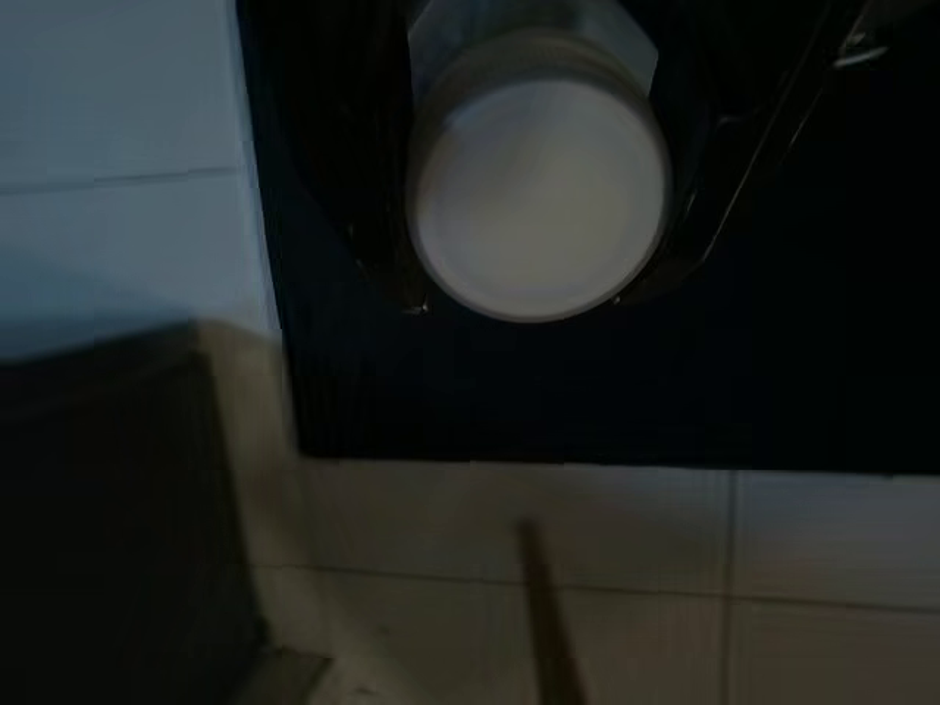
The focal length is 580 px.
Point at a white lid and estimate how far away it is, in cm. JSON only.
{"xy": [544, 182], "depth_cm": 7.9}
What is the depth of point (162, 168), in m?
0.809
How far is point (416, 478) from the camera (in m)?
0.853
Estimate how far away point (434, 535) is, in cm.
86.8
